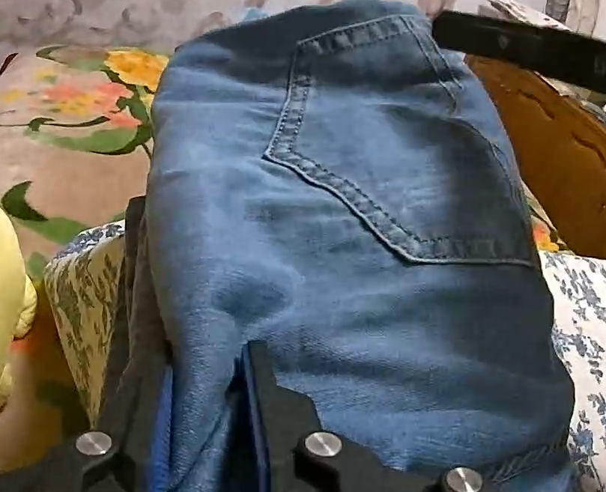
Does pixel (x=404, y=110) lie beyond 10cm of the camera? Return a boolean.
true
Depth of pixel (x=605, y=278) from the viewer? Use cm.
about 41.2cm
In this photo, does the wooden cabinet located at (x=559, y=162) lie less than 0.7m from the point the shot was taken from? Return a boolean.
false
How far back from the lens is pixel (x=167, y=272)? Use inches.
about 4.9in
